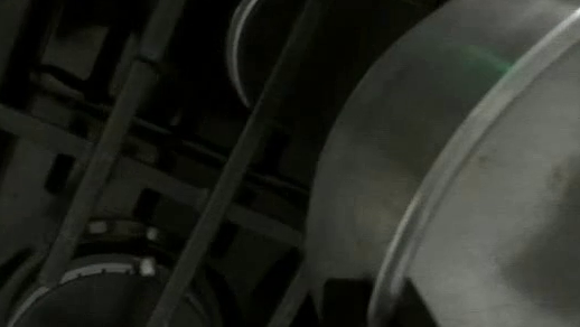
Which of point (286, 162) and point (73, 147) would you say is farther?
point (286, 162)

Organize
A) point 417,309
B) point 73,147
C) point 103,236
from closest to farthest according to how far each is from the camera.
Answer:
point 417,309
point 73,147
point 103,236

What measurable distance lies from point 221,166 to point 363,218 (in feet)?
0.642

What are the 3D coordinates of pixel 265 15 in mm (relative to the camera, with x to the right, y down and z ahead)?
(-11, -63, 361)

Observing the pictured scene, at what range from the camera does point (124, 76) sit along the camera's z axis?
34.9 centimetres

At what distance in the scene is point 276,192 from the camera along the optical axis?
369mm

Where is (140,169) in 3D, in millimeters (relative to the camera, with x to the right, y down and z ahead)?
(-62, 3, 334)

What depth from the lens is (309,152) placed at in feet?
1.230

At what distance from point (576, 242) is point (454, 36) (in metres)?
0.102

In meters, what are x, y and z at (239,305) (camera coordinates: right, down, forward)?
(-0.025, 0.068, 0.390)

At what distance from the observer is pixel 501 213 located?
24.4 centimetres

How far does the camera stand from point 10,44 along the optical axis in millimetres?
301

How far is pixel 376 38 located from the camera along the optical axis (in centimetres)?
36.9

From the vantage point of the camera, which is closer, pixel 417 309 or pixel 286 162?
pixel 417 309

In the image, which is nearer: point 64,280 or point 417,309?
point 417,309

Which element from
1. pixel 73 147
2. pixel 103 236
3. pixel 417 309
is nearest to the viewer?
pixel 417 309

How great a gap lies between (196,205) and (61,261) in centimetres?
6.1

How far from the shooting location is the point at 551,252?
0.823 ft

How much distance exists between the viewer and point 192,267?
1.129 ft

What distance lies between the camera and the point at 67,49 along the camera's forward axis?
34.0 cm

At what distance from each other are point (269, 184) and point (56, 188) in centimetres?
9.5

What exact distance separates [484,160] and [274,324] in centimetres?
15.9

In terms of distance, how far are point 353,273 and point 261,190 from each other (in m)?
0.192
